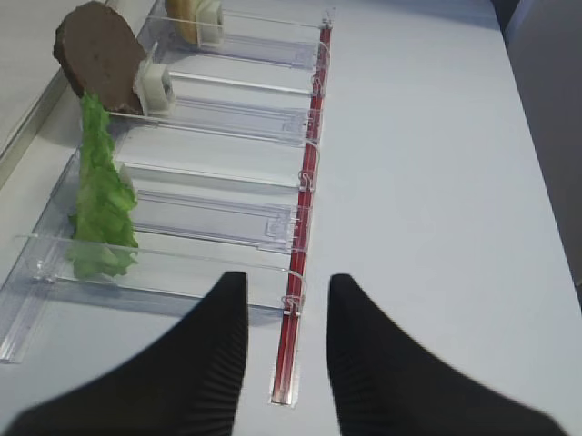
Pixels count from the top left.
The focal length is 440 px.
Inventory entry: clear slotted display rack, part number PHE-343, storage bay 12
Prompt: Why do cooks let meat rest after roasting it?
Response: So it keeps its juices

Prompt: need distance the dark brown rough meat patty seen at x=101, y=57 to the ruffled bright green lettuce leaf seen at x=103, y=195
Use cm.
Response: approx. 14.7 cm

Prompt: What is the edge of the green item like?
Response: Ruffled and wavy

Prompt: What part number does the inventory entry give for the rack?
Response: The part number is PHE-343.

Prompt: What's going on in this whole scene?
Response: A see-through rack with several slots sits on a pale, smooth surface, with a green leafy piece, a brown round piece and some pale blocks at its left and top. A dark reddish strip runs along the rack's right side, and the surface to the right of it is empty. The dark, blurry tips of a gripper show at the bottom.

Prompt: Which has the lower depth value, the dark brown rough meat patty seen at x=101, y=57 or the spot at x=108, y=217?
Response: the spot at x=108, y=217

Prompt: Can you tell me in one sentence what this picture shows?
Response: A clear plastic rack on a pale surface holds a few food-like items, with two dark gripper fingers reaching in from the bottom edge.

